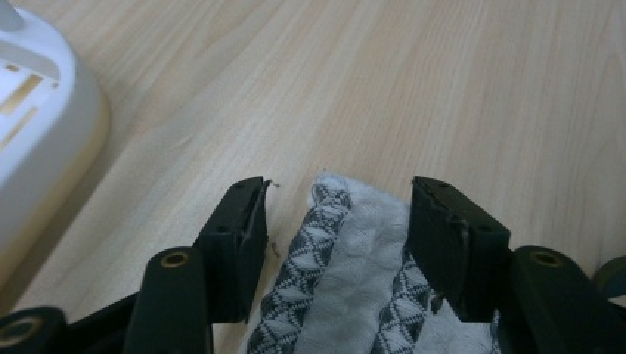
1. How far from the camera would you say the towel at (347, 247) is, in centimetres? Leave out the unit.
10.8
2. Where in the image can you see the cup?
not found
